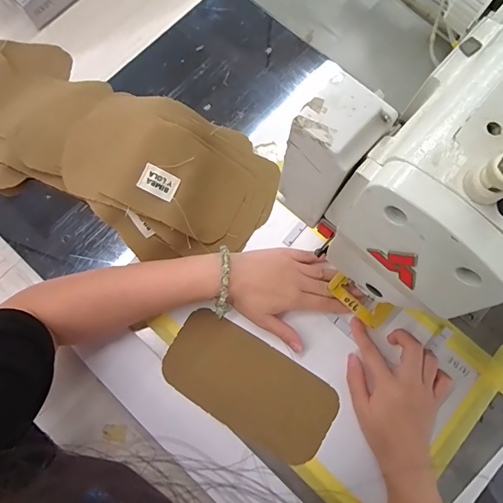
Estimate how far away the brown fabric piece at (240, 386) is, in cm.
41.5
